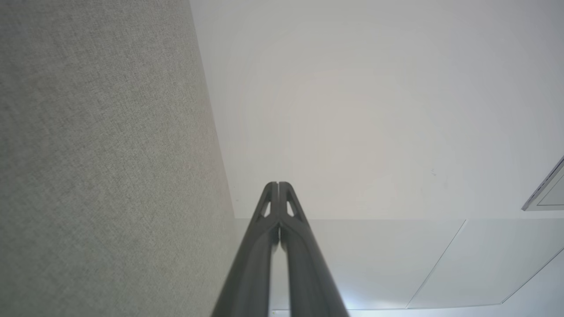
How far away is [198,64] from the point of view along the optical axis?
34.7 cm

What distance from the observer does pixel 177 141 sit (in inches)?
10.39

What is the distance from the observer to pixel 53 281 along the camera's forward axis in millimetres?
119

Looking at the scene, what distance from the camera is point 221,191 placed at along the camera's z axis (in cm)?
45.3

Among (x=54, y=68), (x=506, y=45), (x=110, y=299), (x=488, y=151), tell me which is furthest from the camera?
(x=488, y=151)

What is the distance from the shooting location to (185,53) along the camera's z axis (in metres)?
0.29

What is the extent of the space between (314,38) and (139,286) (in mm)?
486

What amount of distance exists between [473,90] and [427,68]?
0.12m

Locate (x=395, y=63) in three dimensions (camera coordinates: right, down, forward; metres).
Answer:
(0.237, -0.220, 0.444)

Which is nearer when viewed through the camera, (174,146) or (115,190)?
(115,190)

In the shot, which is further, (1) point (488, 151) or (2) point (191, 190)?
(1) point (488, 151)

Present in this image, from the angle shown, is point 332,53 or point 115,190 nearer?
point 115,190

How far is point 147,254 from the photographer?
200 mm

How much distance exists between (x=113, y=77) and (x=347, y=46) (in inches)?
16.73

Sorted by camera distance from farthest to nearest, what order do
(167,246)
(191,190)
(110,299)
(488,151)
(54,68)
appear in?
(488,151) > (191,190) > (167,246) > (110,299) > (54,68)

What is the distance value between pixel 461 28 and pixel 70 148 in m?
0.61

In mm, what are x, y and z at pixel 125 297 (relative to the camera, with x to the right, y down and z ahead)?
(-130, 108, 173)

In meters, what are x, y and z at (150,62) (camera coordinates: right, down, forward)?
(-0.131, -0.106, 0.210)

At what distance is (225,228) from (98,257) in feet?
1.09

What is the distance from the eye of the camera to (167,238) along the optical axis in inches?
9.17

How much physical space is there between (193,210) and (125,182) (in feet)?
0.45

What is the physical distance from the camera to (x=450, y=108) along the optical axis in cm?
47.9

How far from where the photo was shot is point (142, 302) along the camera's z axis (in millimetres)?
192
